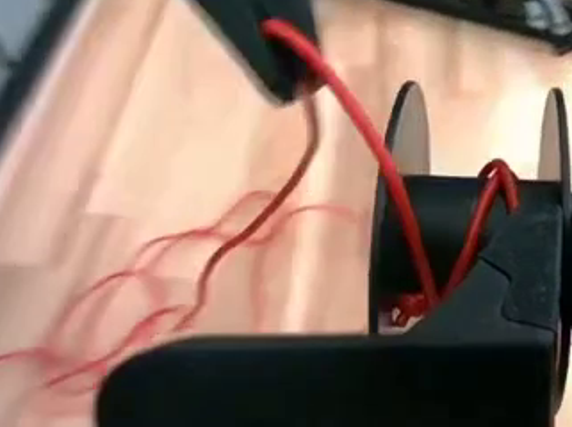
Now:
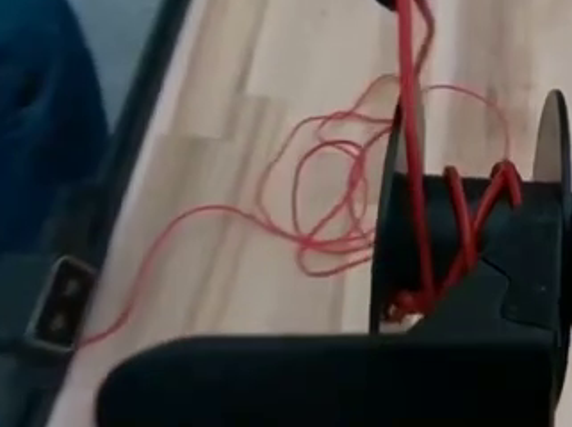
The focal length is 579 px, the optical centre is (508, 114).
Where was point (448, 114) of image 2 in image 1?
[320, 232]
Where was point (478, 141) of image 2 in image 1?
[350, 260]
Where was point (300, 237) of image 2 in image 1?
hidden
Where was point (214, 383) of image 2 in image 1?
on the gripper
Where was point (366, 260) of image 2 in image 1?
hidden
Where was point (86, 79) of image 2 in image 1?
out of view
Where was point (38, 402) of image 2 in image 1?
out of view
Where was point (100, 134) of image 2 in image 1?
out of view
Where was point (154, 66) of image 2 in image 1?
out of view
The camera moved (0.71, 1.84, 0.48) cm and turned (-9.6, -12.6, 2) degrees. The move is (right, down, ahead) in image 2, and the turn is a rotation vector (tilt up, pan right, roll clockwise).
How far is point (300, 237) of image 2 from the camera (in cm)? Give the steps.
In image 1: hidden, so can't triangulate
Depth ≈ 37.0 cm
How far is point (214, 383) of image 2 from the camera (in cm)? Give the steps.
In image 1: it moves with the camera, so can't triangulate
Depth ≈ 3.4 cm
